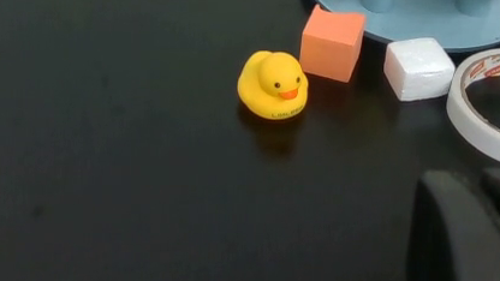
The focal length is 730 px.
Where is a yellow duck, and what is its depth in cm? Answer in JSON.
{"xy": [273, 85], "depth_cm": 47.7}
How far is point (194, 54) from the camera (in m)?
0.542
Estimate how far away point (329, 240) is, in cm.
41.3
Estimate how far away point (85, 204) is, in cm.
43.5
